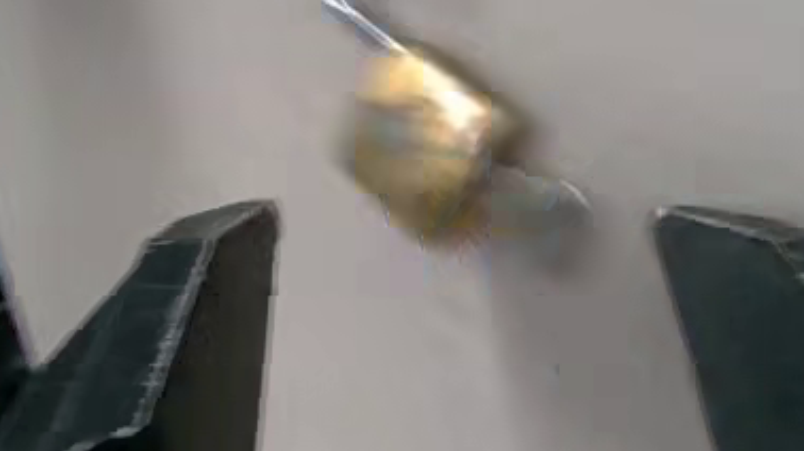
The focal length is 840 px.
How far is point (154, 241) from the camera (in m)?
0.083
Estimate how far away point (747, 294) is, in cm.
8.5
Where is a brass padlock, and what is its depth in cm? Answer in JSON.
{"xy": [430, 141], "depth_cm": 11.7}
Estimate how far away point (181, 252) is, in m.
0.077
